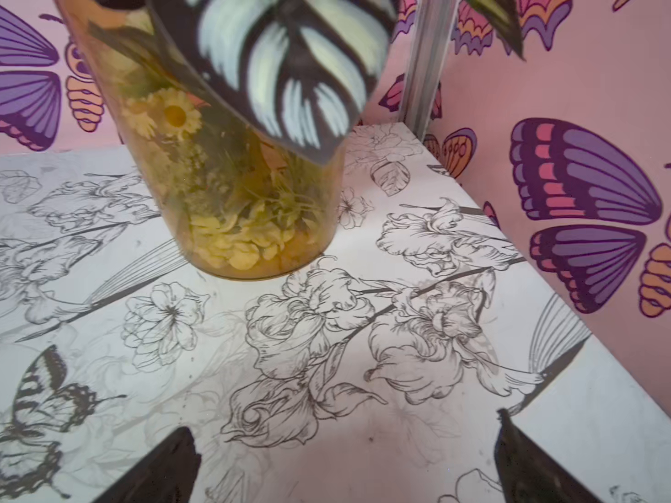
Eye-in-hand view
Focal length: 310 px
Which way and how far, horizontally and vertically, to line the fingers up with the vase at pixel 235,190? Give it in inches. 2.7 inches left / 1.7 inches up
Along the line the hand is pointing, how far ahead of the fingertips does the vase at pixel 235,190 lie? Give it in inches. 5.0 inches
